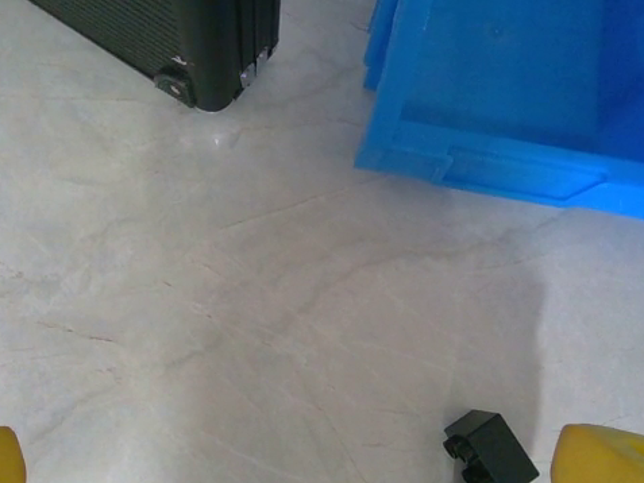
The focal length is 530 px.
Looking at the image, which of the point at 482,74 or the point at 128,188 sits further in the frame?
the point at 482,74

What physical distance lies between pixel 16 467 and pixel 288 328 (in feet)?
0.619

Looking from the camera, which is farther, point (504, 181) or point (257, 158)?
point (257, 158)

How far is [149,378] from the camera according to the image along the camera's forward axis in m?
0.258

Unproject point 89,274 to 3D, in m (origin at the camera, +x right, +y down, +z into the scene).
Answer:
(-0.121, 0.017, 0.268)

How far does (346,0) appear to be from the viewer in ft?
1.071

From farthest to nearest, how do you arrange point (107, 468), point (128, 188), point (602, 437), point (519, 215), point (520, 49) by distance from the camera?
point (520, 49) > point (519, 215) > point (128, 188) > point (107, 468) > point (602, 437)

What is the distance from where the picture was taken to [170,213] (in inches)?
11.06

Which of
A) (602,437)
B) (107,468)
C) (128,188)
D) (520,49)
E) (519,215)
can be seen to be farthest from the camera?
(520,49)

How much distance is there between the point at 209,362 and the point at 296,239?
0.258 ft

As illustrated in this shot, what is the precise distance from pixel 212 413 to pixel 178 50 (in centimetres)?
17.2

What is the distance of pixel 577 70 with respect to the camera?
32.9 cm

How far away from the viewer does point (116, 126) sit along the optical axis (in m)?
0.290

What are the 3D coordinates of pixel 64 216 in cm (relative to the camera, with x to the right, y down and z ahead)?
(-13.8, -1.3, 27.4)

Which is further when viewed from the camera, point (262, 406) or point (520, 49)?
point (520, 49)

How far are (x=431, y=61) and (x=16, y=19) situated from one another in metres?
0.245

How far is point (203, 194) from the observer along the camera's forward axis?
0.286 m

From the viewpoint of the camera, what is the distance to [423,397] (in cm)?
27.2

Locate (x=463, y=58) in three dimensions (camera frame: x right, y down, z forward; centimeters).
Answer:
(8.3, -10.8, 32.3)

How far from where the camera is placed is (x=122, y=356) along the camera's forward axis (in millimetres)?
259

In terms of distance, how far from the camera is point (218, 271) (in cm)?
27.6

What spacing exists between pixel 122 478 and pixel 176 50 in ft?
0.664

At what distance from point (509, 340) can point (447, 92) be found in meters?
0.145
